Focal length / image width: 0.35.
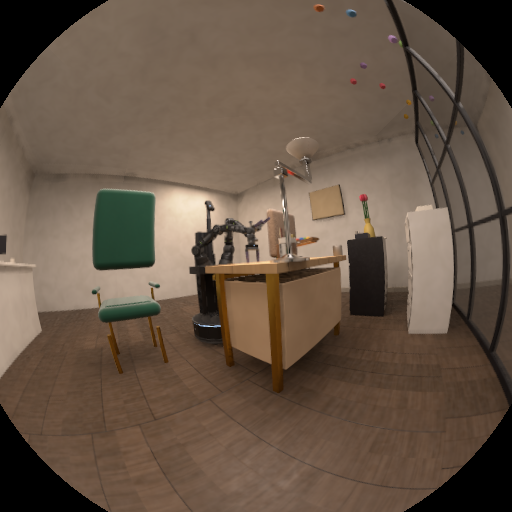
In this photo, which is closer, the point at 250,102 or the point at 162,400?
the point at 162,400

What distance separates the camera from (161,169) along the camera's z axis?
3631mm

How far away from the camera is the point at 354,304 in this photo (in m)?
2.065

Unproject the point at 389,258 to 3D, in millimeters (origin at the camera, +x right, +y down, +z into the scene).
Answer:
(2672, 50, 2869)

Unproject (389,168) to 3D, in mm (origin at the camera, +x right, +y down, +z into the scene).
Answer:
(2783, -1824, 2661)

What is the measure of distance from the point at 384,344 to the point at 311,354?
0.694 m

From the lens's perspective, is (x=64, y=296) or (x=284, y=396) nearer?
(x=284, y=396)

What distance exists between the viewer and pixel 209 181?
4810 mm

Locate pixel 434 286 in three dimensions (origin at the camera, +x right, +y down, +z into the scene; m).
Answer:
(1.638, 0.280, 1.028)

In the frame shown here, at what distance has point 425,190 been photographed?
217.1cm

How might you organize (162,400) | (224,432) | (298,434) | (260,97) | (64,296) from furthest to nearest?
(64,296) > (260,97) > (162,400) > (224,432) > (298,434)

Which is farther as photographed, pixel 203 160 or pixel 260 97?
pixel 203 160

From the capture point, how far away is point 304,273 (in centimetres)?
132.0

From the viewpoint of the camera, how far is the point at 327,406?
2.245ft

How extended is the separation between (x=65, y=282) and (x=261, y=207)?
5732mm

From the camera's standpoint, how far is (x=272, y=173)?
15.280 ft

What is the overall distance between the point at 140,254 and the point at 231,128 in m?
2.784

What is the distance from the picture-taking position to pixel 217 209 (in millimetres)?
5495

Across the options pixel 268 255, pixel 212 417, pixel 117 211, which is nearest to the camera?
pixel 212 417

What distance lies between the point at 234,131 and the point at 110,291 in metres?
4.358

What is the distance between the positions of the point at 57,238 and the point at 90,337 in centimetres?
286.1

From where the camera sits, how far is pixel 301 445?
45.0cm

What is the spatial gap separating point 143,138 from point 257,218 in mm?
3903
